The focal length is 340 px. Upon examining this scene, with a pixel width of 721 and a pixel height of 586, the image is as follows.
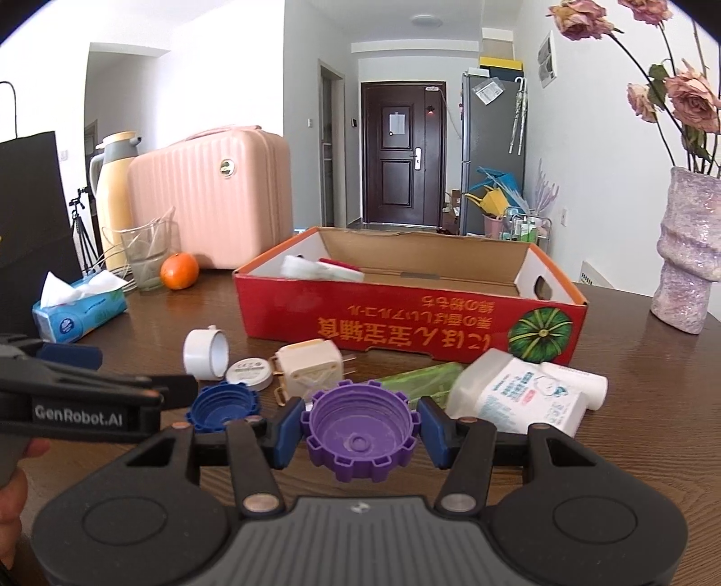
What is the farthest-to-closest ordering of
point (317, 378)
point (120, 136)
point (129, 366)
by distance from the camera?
point (120, 136)
point (129, 366)
point (317, 378)

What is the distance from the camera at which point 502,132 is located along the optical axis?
2.349m

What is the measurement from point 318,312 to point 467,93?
9.660 feet

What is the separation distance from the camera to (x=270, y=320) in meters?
0.321

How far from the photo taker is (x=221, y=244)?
1.649ft

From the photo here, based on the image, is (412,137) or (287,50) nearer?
(287,50)

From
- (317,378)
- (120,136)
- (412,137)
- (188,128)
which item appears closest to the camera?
(317,378)

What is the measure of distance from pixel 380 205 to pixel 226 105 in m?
2.721

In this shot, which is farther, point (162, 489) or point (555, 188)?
point (555, 188)

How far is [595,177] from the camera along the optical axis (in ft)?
3.486

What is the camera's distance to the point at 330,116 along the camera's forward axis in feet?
11.326

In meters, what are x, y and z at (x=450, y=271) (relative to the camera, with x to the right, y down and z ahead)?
(0.131, -0.080, 0.481)

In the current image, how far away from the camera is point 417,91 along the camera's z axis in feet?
12.141

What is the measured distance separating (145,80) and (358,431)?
418.9 centimetres

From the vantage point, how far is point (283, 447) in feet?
0.319

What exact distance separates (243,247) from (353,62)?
4602 millimetres

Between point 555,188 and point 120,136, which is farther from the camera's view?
point 555,188

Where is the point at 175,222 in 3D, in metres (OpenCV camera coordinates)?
(-0.321, -0.180, 0.500)

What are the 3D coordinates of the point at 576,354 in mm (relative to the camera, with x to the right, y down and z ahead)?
(227, 30, 302)

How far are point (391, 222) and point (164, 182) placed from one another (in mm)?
4471

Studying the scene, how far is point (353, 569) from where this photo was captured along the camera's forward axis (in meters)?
0.040

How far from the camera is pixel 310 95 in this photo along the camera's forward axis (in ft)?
8.827

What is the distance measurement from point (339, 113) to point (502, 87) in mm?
2090
